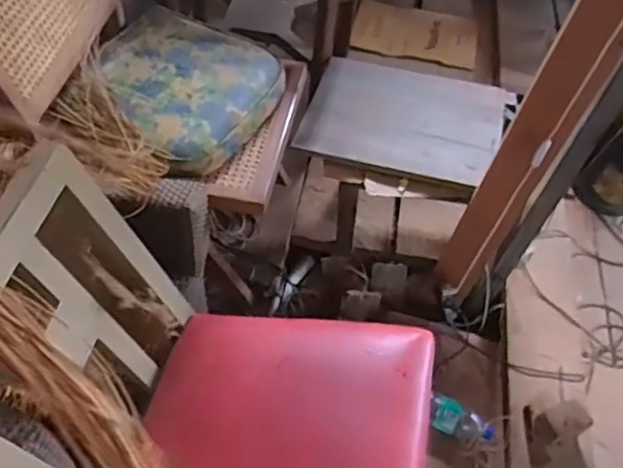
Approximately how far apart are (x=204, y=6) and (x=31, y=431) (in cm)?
170.0

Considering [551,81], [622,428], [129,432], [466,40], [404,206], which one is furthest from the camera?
[466,40]

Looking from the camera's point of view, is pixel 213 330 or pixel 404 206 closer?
pixel 213 330

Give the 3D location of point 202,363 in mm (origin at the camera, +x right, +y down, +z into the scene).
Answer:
(-188, 223, 1039)

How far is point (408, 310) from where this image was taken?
1.64m

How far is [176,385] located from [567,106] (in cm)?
83.4

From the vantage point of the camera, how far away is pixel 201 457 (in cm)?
96.5

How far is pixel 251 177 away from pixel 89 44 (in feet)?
1.55

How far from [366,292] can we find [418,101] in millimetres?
524

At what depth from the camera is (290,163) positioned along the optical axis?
1.83 metres

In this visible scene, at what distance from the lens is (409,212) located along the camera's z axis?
173.5 centimetres

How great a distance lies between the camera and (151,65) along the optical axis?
1.35 metres

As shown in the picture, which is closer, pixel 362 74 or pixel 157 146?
pixel 157 146

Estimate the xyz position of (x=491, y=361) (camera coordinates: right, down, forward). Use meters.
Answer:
(0.456, 0.323, 1.526)

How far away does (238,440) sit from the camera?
38.11 inches

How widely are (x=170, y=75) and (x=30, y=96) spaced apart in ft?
1.00

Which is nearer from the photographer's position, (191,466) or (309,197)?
(191,466)

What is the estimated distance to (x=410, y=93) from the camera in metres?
1.53

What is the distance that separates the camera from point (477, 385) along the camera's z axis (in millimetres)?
1478

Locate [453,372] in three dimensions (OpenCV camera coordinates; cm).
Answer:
(35.6, 34.6, 151.4)

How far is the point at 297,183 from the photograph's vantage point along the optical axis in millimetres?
1809

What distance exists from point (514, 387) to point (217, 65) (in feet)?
3.38

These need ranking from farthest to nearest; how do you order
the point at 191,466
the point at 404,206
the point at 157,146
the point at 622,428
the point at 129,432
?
the point at 404,206 → the point at 622,428 → the point at 157,146 → the point at 191,466 → the point at 129,432
